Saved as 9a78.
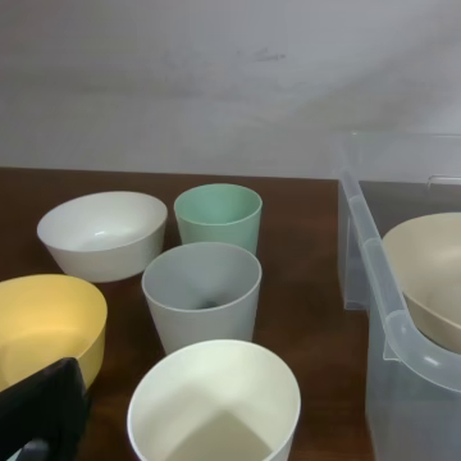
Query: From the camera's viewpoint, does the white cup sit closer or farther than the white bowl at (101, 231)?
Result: closer
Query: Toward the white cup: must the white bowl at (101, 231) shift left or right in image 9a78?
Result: right
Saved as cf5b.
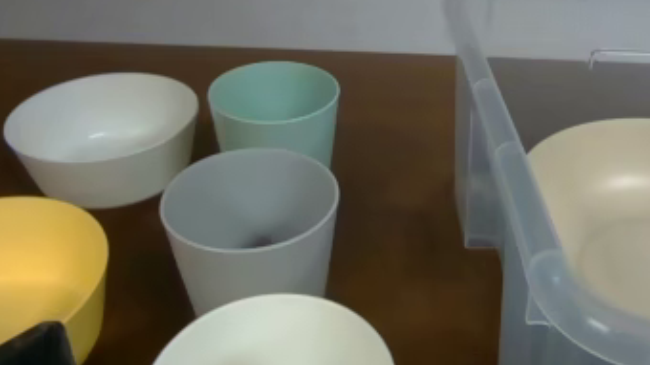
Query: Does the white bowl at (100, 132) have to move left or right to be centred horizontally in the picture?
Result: right
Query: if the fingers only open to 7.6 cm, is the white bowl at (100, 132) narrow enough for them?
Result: No
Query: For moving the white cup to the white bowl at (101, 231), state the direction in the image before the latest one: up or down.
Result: up
